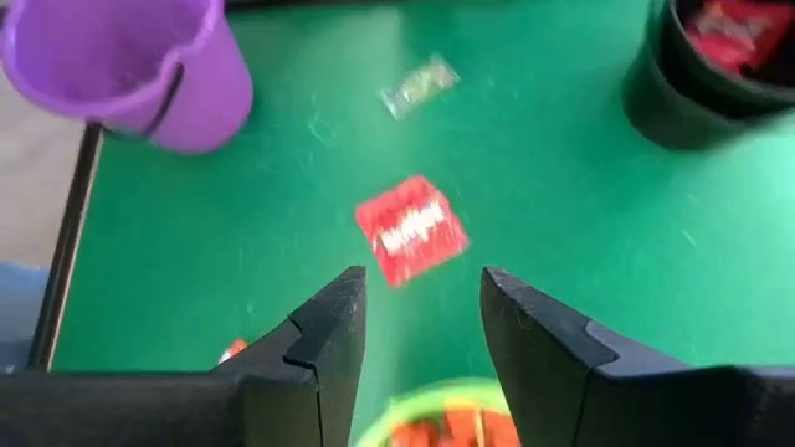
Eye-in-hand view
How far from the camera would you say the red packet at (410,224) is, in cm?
About 35.5cm.

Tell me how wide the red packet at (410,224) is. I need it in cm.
About 7.7cm.

